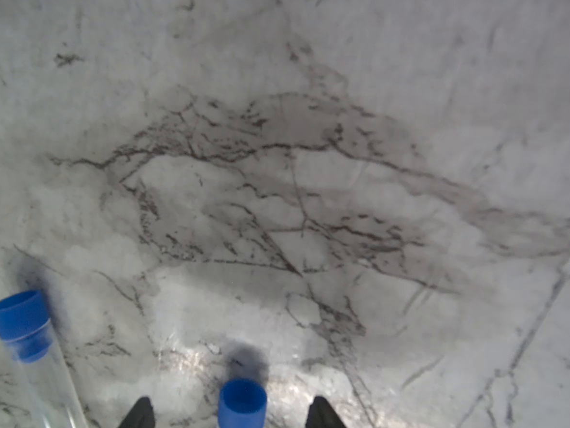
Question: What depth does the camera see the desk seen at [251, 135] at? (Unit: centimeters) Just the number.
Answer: 9.1

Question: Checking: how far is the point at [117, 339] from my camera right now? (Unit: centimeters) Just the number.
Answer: 10.5

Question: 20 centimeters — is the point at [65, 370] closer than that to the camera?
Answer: Yep.

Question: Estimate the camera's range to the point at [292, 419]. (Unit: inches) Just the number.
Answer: 4.4

